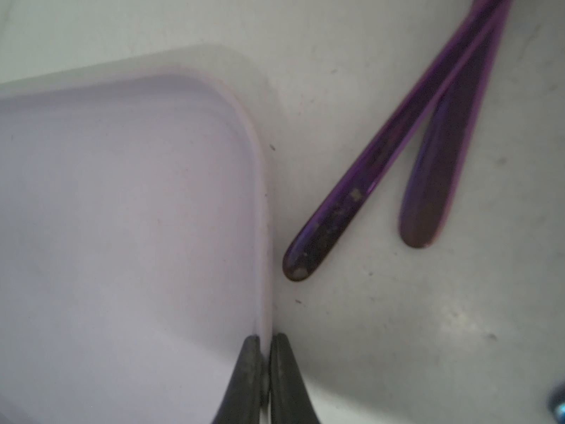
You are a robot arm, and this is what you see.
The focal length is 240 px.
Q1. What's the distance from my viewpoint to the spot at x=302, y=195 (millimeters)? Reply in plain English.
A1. In this image, the depth of the spot at x=302, y=195 is roughly 83 mm.

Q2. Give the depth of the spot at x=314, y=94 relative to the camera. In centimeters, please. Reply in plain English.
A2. The spot at x=314, y=94 is at a depth of 7.6 cm.

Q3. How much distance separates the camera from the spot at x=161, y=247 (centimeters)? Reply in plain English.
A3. The distance from the camera to the spot at x=161, y=247 is 10.7 cm.

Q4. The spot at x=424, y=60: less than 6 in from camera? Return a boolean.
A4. True

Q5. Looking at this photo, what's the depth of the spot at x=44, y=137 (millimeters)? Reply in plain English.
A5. From the viewpoint of this photo, the spot at x=44, y=137 is 120 mm away.

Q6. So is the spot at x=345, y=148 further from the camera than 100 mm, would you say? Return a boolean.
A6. False

